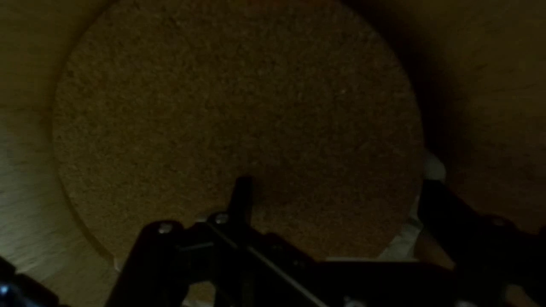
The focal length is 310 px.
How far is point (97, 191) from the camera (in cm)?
16.7
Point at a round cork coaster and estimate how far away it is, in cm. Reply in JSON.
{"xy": [239, 107], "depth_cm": 14.7}
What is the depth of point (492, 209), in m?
0.148
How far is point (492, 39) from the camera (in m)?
0.114
